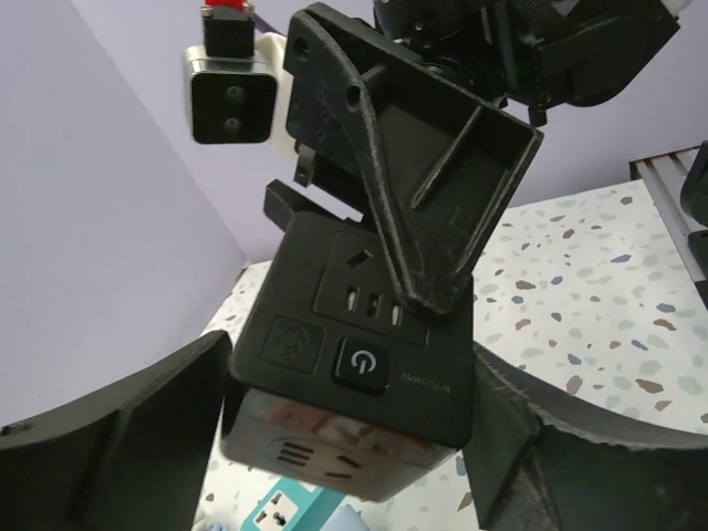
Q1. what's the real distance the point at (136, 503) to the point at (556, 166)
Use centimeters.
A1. 69.1 cm

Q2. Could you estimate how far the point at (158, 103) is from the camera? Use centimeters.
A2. 76.2 cm

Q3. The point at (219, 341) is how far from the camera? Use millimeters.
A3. 135 mm

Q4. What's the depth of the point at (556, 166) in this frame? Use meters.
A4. 0.650 m

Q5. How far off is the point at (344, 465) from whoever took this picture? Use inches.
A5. 4.5 in

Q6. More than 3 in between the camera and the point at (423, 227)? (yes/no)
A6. yes

